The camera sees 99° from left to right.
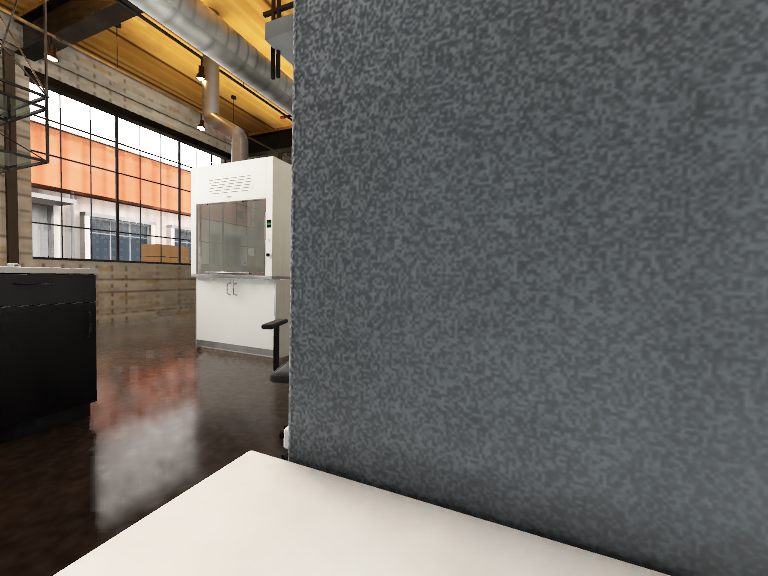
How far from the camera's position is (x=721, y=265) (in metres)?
0.198

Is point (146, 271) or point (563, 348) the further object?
point (146, 271)

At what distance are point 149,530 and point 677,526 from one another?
1.167ft

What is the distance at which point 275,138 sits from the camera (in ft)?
25.823

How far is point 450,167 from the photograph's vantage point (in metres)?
0.260

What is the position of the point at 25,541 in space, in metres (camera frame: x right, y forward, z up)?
(-1.206, 1.103, -0.853)

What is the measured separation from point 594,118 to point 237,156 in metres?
4.627

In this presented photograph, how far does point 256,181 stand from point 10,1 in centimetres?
441.9

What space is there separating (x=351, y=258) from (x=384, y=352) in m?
0.089

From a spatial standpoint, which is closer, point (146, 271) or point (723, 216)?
point (723, 216)

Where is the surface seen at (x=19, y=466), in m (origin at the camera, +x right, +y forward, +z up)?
(-1.685, 1.515, -0.825)

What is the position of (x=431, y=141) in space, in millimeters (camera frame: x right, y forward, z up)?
(38, 265, 118)

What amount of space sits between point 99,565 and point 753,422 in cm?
40.8

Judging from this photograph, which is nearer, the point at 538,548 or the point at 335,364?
the point at 538,548

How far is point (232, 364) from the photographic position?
325.2 cm

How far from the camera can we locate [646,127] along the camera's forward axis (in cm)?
21.1

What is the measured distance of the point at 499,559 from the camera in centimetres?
21.5

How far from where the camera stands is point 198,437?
181.6cm

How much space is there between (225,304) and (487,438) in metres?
3.932

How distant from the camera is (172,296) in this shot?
662.5 cm

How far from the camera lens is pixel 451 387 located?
264mm
